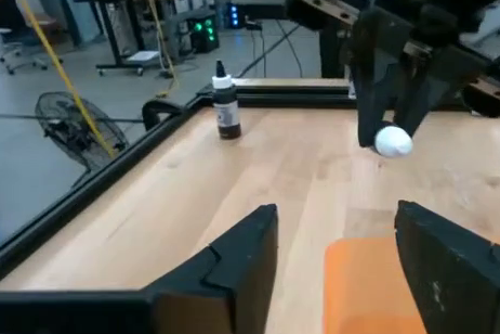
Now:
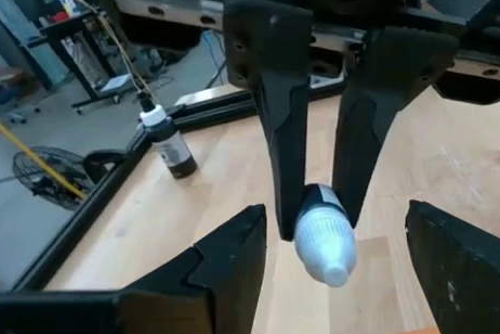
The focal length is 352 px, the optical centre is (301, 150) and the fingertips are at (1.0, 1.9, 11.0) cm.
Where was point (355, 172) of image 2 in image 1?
[411, 121]
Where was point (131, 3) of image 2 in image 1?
out of view
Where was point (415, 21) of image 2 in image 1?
[464, 48]
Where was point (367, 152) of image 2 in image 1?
[420, 112]
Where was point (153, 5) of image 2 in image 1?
out of view
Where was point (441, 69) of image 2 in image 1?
[469, 81]
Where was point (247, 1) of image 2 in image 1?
[380, 10]
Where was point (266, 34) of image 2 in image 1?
[385, 30]
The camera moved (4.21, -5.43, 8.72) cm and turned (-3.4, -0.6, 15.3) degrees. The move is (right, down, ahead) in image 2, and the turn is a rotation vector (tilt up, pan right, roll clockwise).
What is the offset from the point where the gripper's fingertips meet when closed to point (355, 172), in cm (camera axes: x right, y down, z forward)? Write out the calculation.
Same point in image 1: (411, 121)
Lens distortion: small
Without the rotation = (411, 121) rotated by (3.4, 0.6, -15.3) degrees = (402, 71)
Disparity in y = 71 - 172 = -101 px
Pixels from centre = 71 - 150 = -79 px
Depth = (focal length * move down - pixels from centre * move ahead) / disparity = (352 * (-5.43) - (-79) * 8.72) / (-101) = (-1911.36 - (-688.88)) / (-101) = -1222.48 / (-101) = 12.1 cm
Right of the camera = (x - centre x) * depth / focal length = (355 - 301) * 12.1 / 352 = 1.9 cm
Down from the camera = (y - centre y) * depth / focal length = (172 - 150) * 12.1 / 352 = 0.8 cm
Offset = (right, down, depth) - fingertips = (1.9, 0.8, 12.1) - (1.0, 1.9, 11.0) = (0.9, -1.1, 1.1) cm
Between the fingers? maybe
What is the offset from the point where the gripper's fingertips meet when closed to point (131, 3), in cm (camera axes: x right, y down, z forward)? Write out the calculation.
Same point in image 1: out of view, so can't triangulate
Estimated depth: about 12.8 cm
Right of the camera = (x - centre x) * depth / focal length = (131 - 301) * 12.8 / 352 = -6.2 cm
Down from the camera = (y - centre y) * depth / focal length = (3 - 150) * 12.8 / 352 = -5.3 cm
Offset = (right, down, depth) - fingertips = (-6.2, -5.3, 12.8) - (1.0, 1.9, 11.0) = (-7.2, -7.2, 1.8) cm
Between the fingers? no
